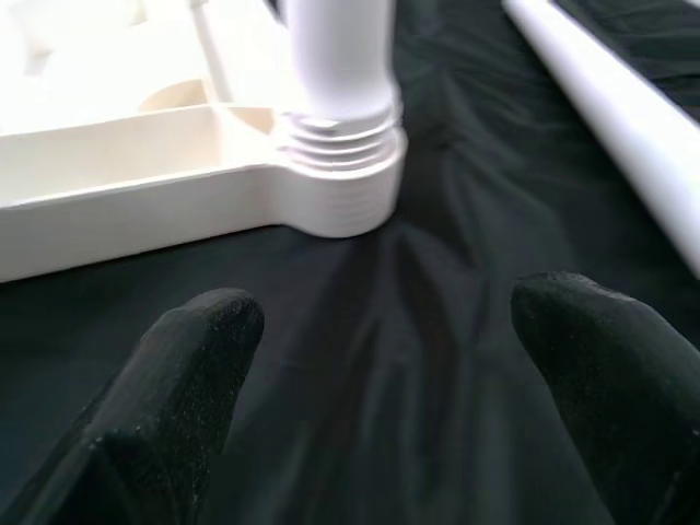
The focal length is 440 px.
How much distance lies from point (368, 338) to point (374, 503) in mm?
64

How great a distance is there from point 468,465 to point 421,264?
9.5 cm

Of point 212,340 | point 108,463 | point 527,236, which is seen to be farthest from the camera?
point 527,236

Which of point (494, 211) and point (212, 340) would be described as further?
point (494, 211)

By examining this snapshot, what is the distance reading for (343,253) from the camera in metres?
0.223

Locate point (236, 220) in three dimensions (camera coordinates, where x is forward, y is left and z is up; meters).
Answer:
(0.222, 0.057, 0.019)

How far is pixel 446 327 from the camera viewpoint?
7.64 inches

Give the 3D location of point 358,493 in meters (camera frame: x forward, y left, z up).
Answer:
(0.149, -0.003, -0.080)

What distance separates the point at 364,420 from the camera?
0.546 ft

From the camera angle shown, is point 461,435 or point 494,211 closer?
point 461,435

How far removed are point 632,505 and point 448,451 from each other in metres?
0.098

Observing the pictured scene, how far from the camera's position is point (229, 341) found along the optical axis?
0.084m

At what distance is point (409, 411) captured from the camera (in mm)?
168

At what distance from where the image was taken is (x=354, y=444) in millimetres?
161

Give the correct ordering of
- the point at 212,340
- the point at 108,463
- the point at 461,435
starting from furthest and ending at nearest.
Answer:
the point at 461,435, the point at 212,340, the point at 108,463

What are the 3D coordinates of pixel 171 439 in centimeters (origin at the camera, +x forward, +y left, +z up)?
(6.1, 2.5, -2.5)

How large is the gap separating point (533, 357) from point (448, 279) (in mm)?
116

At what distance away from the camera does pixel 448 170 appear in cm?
27.0

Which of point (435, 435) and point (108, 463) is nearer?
point (108, 463)

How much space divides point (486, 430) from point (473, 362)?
1.12 inches

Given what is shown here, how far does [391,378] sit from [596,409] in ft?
0.361

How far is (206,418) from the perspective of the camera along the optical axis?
0.073 m

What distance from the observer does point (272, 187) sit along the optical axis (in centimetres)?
21.2
